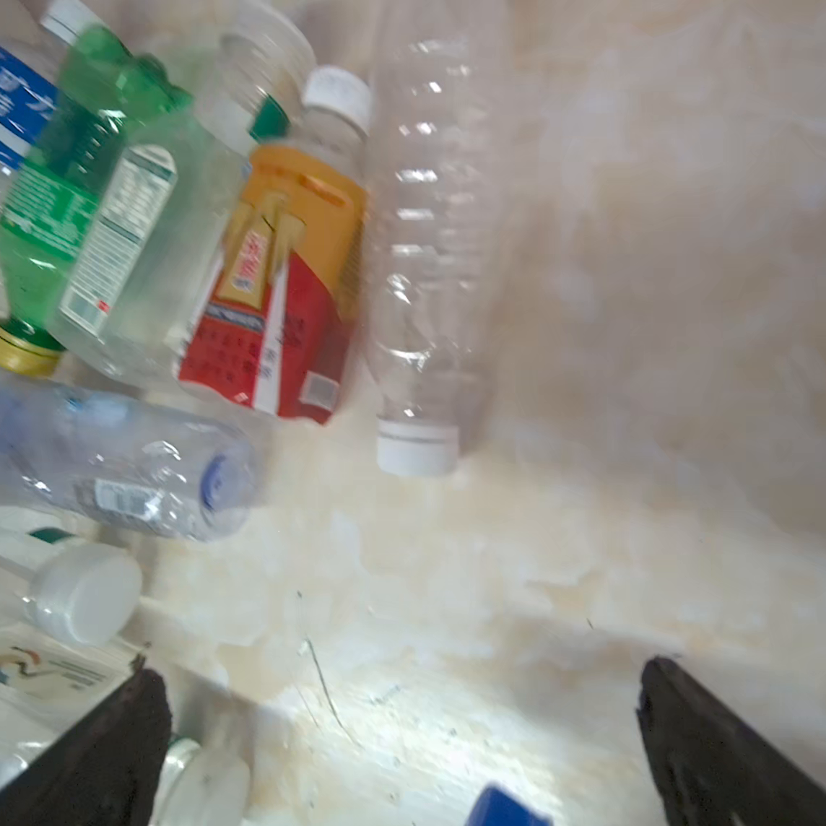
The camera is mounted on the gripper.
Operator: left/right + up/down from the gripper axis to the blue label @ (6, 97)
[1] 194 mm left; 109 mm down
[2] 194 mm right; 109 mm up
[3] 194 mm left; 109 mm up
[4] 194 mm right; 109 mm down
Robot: 3
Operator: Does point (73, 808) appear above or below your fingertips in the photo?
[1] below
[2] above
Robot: 1
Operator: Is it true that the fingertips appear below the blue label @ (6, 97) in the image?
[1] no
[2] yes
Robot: 2
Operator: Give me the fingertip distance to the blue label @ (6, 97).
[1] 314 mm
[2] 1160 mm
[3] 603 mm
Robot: 1
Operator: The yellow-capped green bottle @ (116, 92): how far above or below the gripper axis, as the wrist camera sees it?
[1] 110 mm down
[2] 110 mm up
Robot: 2
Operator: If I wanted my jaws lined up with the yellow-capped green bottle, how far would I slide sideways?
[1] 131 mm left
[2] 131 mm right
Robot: 1
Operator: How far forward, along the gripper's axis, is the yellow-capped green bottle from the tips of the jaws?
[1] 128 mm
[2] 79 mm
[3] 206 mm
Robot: 3
